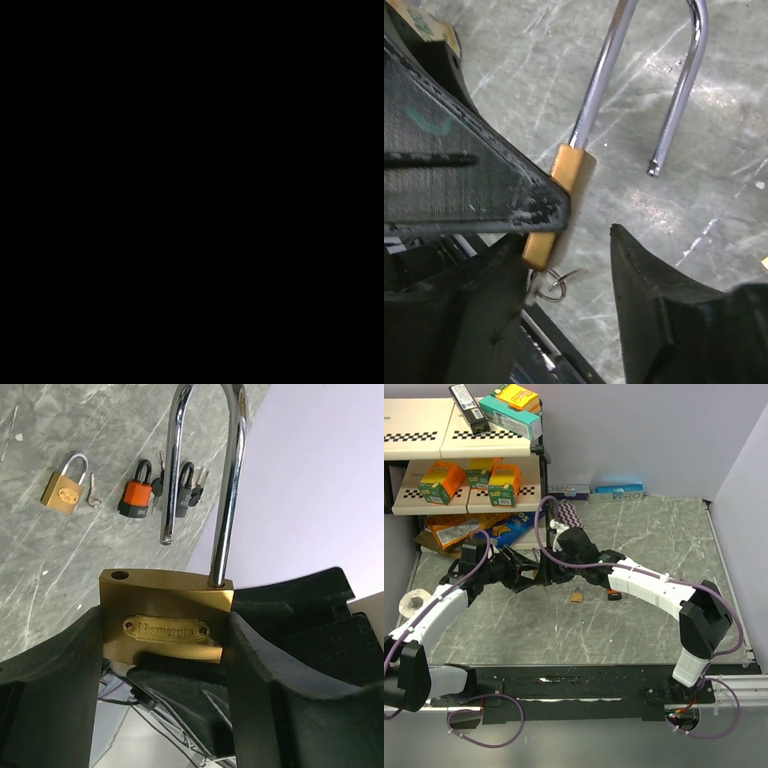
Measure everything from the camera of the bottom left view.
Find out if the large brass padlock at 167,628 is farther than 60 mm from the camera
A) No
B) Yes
B)

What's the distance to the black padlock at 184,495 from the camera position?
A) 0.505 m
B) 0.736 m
A)

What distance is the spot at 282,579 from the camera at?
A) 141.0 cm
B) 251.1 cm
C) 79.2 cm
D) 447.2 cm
C)

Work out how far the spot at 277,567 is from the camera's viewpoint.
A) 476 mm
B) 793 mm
B)

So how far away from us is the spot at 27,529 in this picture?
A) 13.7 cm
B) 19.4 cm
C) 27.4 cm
C)

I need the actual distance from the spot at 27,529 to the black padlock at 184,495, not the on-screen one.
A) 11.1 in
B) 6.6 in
A)

